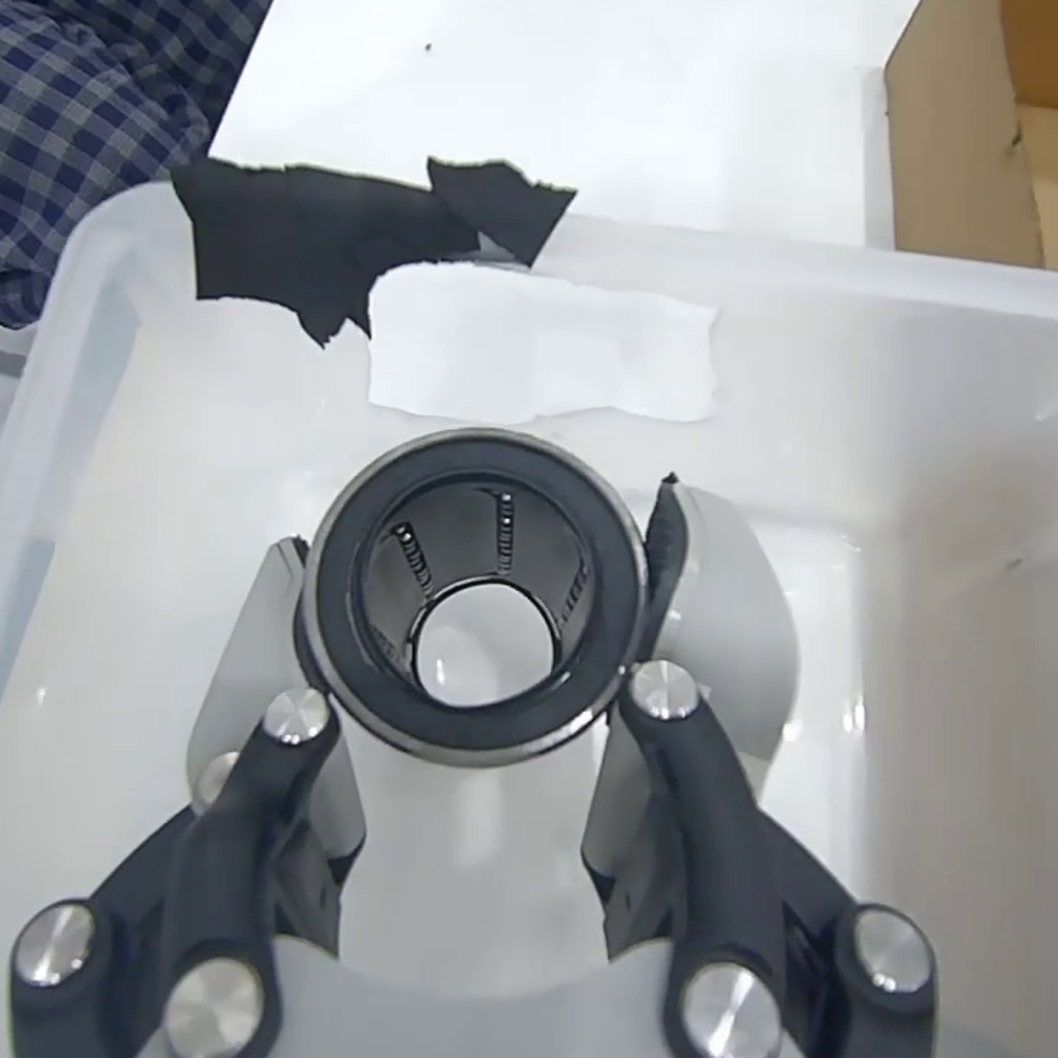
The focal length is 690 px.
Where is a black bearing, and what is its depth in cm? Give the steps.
Pixel: (469, 734)
Edges: (374, 736), (577, 459)
Apparent size = √((577 − 374)² + (736 − 459)²) = 343 px
Actual size ≈ 5.3 cm
Depth = focal length × actual size / apparent size = 690 × 5.3 / 343 = 10.7 cm
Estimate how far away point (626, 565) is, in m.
0.106
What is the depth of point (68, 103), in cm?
34.3
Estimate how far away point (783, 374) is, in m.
0.138
